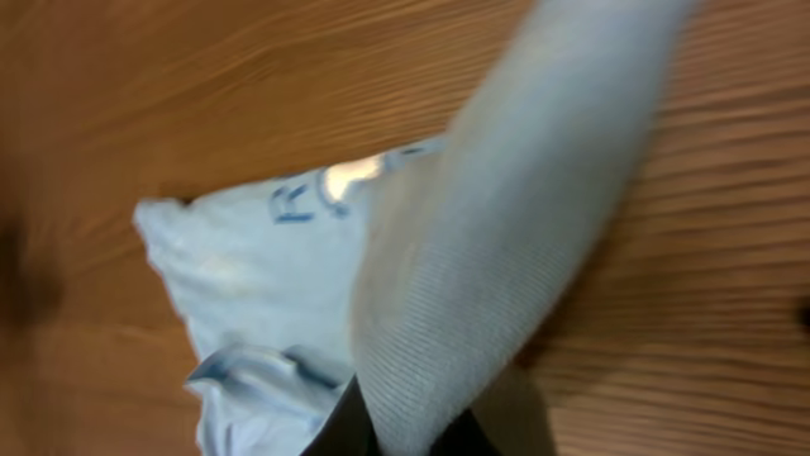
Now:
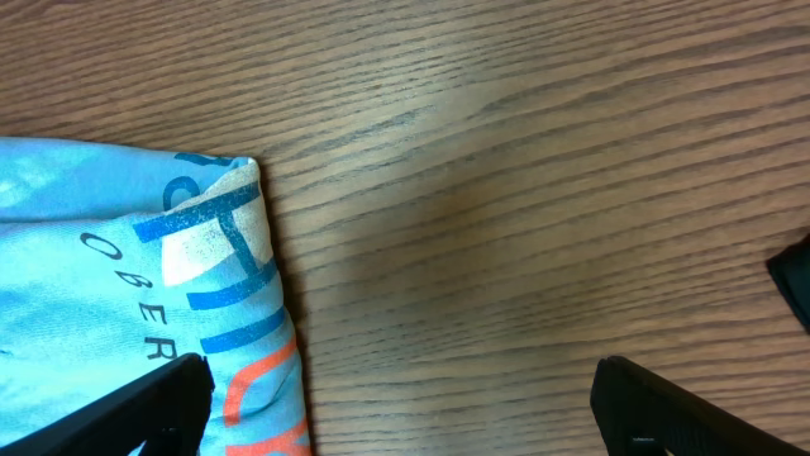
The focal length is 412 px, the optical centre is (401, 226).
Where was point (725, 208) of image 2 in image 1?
[757, 256]
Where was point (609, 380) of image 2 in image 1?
on the gripper
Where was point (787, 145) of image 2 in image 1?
out of view
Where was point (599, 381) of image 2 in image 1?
on the gripper
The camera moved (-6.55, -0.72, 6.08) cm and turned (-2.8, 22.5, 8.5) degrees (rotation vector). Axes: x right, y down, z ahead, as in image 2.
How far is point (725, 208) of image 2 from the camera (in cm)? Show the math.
In image 1: (757, 256)
Lens distortion: small
Without the rotation = (757, 256) rotated by (2.8, -22.5, -8.5) degrees = (537, 200)
Parallax in x = 537 - 725 = -188 px
Pixels from centre = 537 - 401 = 136 px
Depth = (focal length * move right - pixels from centre * move ahead) / parallax = (412 * (-6.55) - 136 * 6.08) / (-188) = (-2698.6 - 826.88) / (-188) = -3525.48 / (-188) = 18.8 cm
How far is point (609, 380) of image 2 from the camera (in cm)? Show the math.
In image 1: it moves with the camera, so can't triangulate
Depth ~ 8.9 cm
